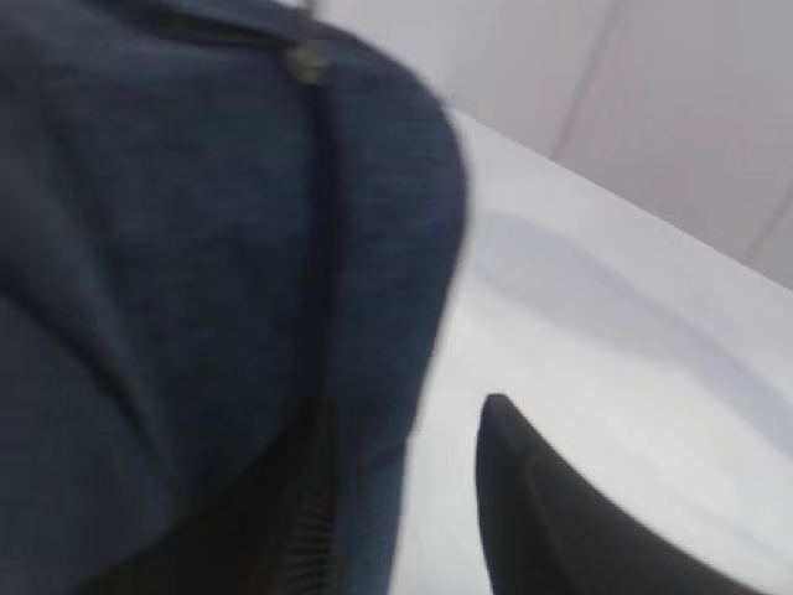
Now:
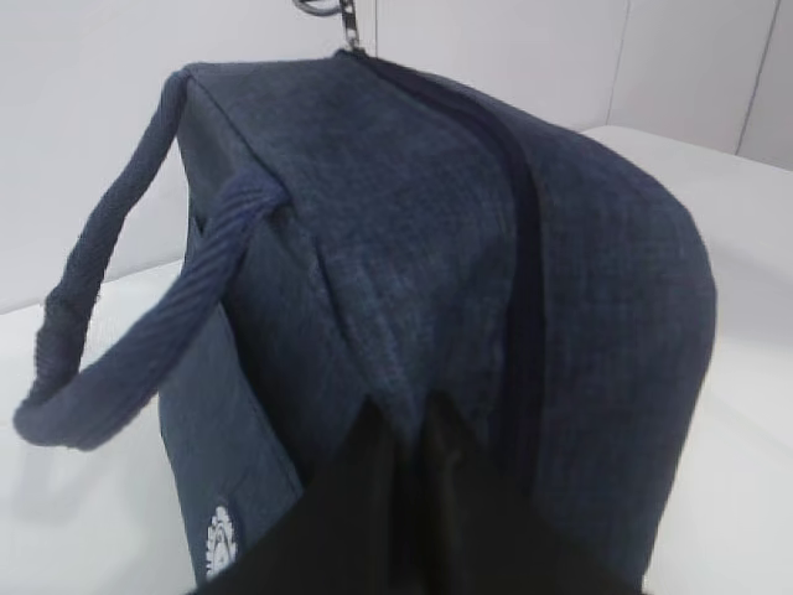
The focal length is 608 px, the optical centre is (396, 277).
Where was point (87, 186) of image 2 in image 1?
out of view
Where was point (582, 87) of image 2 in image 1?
[455, 58]
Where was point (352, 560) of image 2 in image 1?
on the gripper
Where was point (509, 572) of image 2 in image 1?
on the gripper
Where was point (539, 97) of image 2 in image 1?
[412, 56]
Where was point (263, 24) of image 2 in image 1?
out of view
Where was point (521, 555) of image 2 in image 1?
on the gripper
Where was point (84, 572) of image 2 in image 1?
out of view
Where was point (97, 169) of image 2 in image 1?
out of view
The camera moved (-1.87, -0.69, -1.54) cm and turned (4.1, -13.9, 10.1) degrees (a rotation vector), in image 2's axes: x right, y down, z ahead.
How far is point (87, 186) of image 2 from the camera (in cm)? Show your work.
Match in image 1: out of view, so can't triangulate
Estimated depth ≈ 43.7 cm
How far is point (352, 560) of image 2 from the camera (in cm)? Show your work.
Match in image 1: it moves with the camera, so can't triangulate
Estimated depth ≈ 6.7 cm
